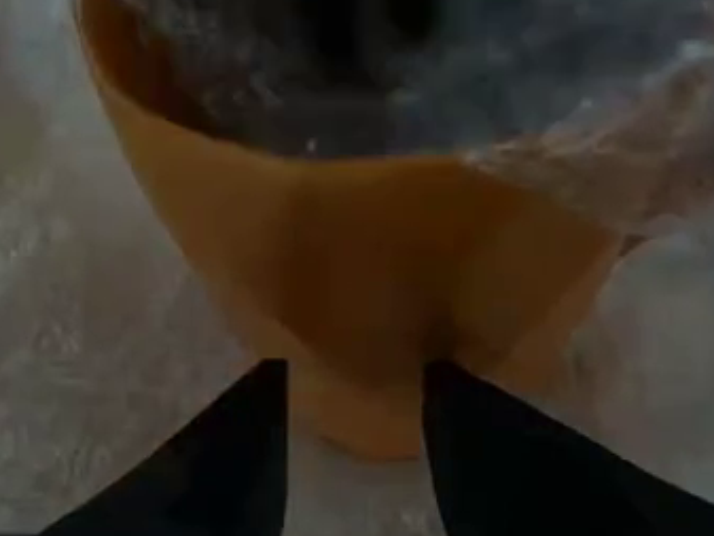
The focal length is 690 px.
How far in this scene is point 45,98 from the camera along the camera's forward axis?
9.64 inches

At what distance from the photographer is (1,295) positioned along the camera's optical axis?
0.184m

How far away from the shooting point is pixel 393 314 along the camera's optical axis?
0.103m

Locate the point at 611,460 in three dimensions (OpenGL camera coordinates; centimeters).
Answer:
(2.6, -2.0, -7.4)

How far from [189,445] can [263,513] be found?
13 mm

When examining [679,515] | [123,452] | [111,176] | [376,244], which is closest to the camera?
[679,515]

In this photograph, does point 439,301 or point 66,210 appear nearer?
point 439,301

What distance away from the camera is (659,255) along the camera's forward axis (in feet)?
0.592

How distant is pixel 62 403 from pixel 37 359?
1.6 centimetres

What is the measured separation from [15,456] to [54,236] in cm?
7.3

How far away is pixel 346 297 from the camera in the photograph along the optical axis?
0.099 m

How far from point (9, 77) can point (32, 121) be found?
3.3 centimetres

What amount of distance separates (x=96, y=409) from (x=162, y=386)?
0.055ft

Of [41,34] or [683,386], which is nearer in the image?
[683,386]

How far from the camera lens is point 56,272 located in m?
0.188

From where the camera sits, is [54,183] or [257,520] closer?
[257,520]

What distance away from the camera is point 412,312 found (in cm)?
10.3

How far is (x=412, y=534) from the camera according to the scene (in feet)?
0.475

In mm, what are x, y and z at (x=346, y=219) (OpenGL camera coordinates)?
(-2, 6, -87)

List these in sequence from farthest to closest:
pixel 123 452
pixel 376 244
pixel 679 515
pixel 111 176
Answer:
pixel 111 176, pixel 123 452, pixel 376 244, pixel 679 515

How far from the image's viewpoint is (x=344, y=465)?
153 mm

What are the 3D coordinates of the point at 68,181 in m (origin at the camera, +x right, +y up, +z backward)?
(-0.095, 0.028, -0.217)

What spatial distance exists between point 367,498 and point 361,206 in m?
0.086
